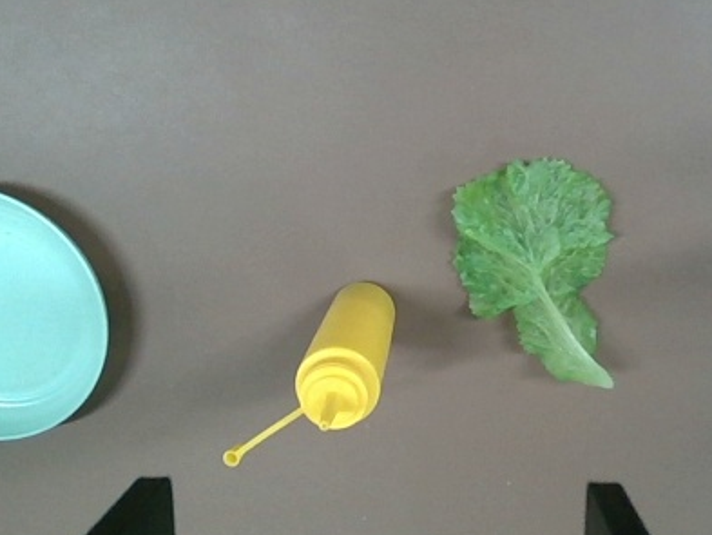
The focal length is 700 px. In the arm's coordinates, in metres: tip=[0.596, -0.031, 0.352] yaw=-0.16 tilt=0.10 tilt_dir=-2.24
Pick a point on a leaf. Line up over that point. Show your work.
Leaf: pixel (529, 220)
Going straight down, the gripper lands at: (435, 226)
Gap right in the image ≈ 0.066 m
Gap up in the image ≈ 0.008 m
Image right, in the arm's axes = (cos(yaw), sin(yaw)) = (cos(-0.16), sin(-0.16)) = (0.987, -0.159)
Image up, in the arm's axes = (-sin(yaw), cos(yaw)) = (0.159, 0.987)
Move = gap right * image right + gap up * image up = 0.066 * (0.987, -0.159) + 0.008 * (0.159, 0.987) = (0.066, -0.003) m
New position = tip + move = (0.596, -0.031) + (0.066, -0.003) = (0.662, -0.034) m
Length of the move = sqrt(0.066^2 + (-0.003)^2) = 0.066 m
Lined up before moving (within 0.02 m)? 0.066 >= 0.02, so no
